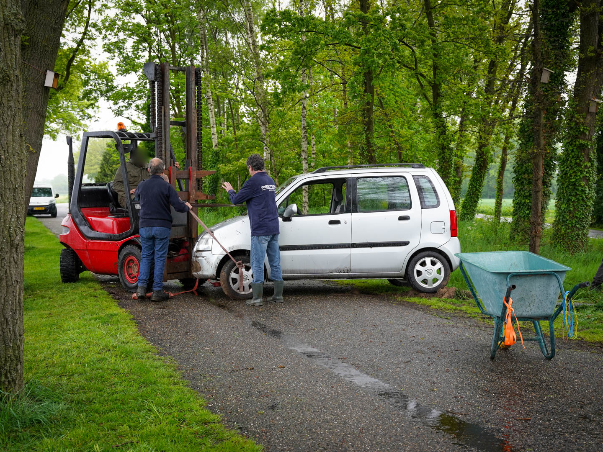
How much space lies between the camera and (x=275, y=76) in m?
14.3

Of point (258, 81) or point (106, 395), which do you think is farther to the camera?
point (258, 81)

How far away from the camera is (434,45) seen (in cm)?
1563

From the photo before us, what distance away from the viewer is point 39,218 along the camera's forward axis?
104 ft

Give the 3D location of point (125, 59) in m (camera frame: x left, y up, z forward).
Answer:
(8.33, 7.92, 24.75)

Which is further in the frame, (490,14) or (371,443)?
(490,14)

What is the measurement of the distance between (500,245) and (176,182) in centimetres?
825

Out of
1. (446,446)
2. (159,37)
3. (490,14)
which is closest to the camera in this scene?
(446,446)

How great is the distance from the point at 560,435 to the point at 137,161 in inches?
292

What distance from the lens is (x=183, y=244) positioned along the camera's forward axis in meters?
9.12

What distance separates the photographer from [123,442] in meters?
3.45

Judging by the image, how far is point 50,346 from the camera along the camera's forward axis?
548 cm

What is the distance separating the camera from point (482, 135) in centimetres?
1791

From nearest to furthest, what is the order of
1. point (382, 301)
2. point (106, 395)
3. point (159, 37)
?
point (106, 395) < point (382, 301) < point (159, 37)

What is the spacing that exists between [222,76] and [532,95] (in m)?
20.3

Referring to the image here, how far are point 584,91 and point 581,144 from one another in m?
1.30

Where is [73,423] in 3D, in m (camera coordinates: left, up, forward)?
(1.61, -1.40, 3.69)

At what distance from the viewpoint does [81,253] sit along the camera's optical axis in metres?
9.41

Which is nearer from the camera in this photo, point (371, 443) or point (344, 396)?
point (371, 443)

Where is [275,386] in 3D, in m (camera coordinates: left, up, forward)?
(0.23, -1.41, 4.61)

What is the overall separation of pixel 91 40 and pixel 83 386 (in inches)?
698

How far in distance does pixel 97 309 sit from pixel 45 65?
419 centimetres

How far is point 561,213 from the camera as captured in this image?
13.7m
